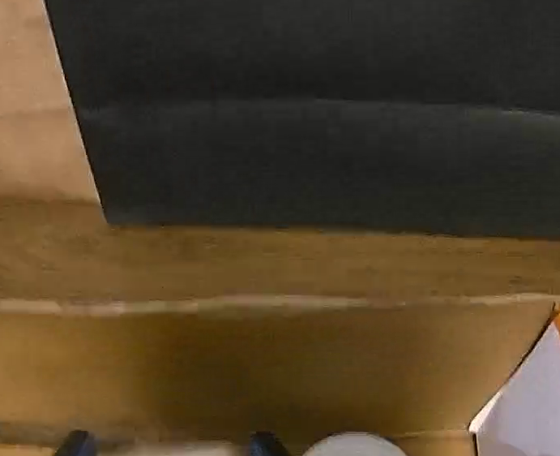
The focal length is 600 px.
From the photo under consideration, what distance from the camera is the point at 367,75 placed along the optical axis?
0.763 feet

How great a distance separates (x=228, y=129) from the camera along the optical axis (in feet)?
0.835

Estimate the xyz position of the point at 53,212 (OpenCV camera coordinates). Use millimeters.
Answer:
(-119, -9, 302)

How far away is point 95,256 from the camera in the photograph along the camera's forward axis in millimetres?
277

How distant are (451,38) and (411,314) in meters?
0.118

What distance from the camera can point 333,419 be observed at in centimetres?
18.8

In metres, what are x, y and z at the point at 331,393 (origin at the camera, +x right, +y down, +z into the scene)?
(0.016, 0.049, 0.178)

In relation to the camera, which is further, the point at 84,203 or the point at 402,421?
the point at 84,203

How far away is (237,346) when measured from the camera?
0.164 m

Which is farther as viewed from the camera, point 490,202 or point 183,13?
point 490,202

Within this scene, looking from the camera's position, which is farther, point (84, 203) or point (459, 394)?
point (84, 203)

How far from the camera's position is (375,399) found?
180 millimetres

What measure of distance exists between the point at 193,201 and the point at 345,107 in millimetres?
85

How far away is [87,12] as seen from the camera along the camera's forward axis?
0.739ft

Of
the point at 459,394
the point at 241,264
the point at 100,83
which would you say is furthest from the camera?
the point at 241,264

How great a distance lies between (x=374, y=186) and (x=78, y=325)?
5.91 inches

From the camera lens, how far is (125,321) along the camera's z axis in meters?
0.158

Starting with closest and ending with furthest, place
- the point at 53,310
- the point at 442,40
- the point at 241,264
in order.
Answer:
the point at 53,310 < the point at 442,40 < the point at 241,264

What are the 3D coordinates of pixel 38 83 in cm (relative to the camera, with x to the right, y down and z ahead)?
(-11.5, -7.3, 27.3)

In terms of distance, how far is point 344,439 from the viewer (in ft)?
0.581

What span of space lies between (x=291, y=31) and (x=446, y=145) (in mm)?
80

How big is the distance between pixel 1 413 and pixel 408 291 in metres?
0.172

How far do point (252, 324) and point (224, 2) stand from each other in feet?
0.421
